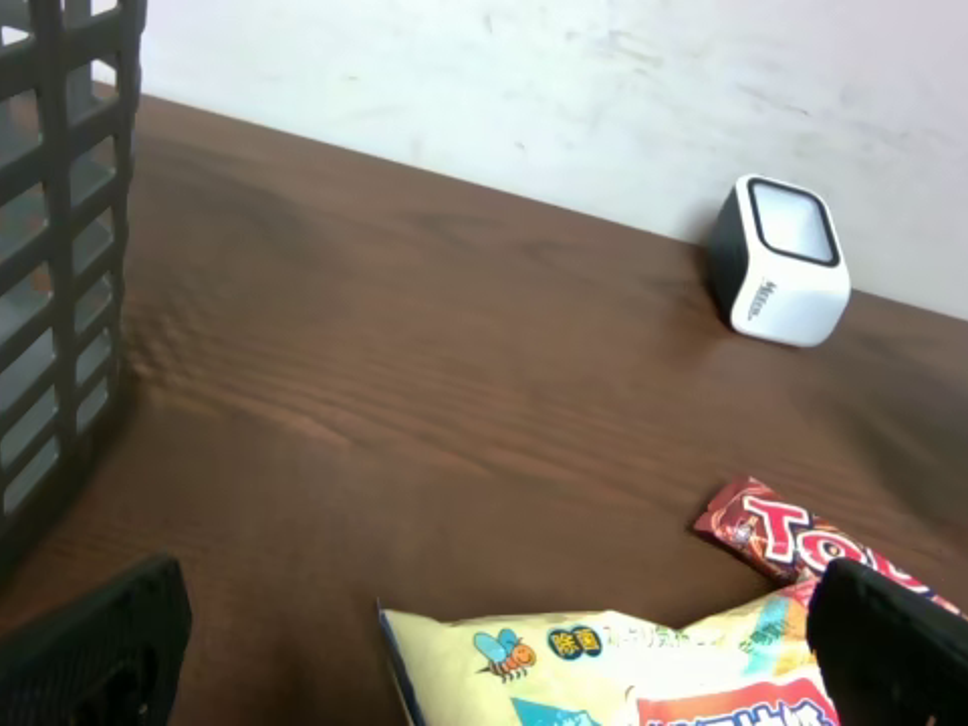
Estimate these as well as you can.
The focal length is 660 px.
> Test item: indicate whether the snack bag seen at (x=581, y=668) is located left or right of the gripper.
Right
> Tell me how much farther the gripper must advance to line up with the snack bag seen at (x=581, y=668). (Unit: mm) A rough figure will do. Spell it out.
Sixty-nine millimetres
